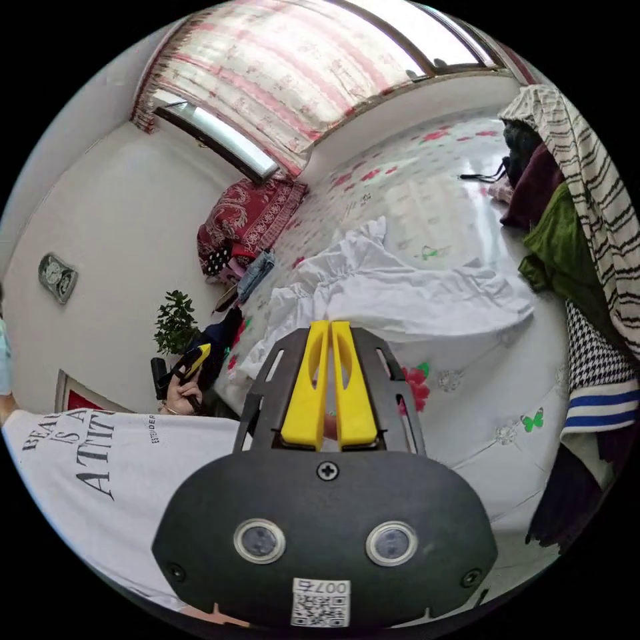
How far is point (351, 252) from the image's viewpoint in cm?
63.0

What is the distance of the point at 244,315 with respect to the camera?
123.5 cm

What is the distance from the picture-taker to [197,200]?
1728 mm

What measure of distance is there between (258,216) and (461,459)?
2161 millimetres

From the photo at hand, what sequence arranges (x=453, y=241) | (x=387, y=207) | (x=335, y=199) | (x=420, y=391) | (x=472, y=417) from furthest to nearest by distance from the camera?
(x=335, y=199) > (x=387, y=207) > (x=453, y=241) > (x=420, y=391) > (x=472, y=417)

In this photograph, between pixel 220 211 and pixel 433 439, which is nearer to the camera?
pixel 433 439

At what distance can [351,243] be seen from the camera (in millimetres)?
654

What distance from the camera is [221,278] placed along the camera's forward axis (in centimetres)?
174.7

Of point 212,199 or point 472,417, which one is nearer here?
point 472,417

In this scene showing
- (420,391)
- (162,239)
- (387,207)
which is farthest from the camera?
(162,239)

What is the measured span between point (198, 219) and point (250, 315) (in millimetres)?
1742

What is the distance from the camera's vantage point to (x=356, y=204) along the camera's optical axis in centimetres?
94.0

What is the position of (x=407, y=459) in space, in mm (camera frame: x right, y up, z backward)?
(26, -40, -45)

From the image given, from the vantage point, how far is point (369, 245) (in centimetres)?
57.4

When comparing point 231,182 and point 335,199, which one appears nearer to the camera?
point 335,199

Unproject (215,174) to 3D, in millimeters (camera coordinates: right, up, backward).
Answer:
(-1470, 2097, -1824)

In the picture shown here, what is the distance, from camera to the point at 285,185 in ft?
6.015

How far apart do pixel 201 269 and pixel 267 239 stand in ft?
3.008

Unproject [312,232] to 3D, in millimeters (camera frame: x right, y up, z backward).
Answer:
(-58, 623, -1153)

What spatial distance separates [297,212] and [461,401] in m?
2.115

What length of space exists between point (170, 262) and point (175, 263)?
58mm

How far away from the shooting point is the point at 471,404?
0.793ft

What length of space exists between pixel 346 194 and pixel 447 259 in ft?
3.540
